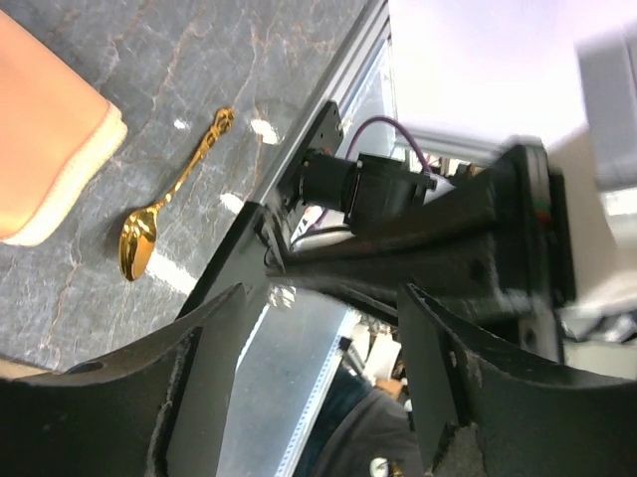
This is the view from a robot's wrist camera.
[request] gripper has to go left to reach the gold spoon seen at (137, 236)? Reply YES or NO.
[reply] YES.
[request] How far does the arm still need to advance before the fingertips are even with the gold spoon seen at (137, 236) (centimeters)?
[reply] 9.1
